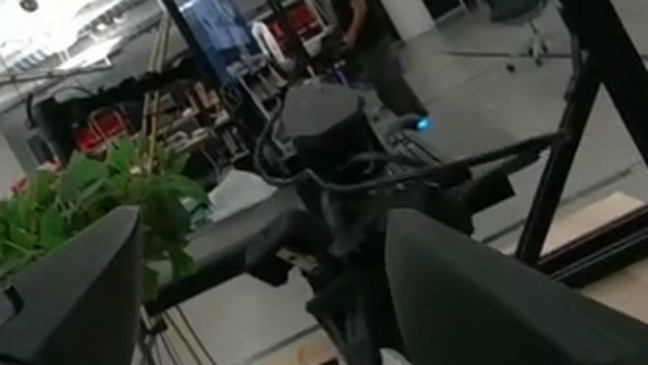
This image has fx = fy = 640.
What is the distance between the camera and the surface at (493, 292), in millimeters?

The surface at (493, 292) appears at a camera distance of 81 millimeters.

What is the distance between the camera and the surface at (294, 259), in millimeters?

The surface at (294, 259) appears at a camera distance of 474 millimeters.

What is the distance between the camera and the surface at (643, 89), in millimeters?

The surface at (643, 89) appears at a camera distance of 785 millimeters.

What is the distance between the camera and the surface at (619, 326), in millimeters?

The surface at (619, 326) appears at a camera distance of 74 millimeters.

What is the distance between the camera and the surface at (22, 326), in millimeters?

The surface at (22, 326) appears at a camera distance of 62 millimeters.

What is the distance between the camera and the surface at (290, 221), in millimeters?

The surface at (290, 221) appears at a camera distance of 463 millimeters.

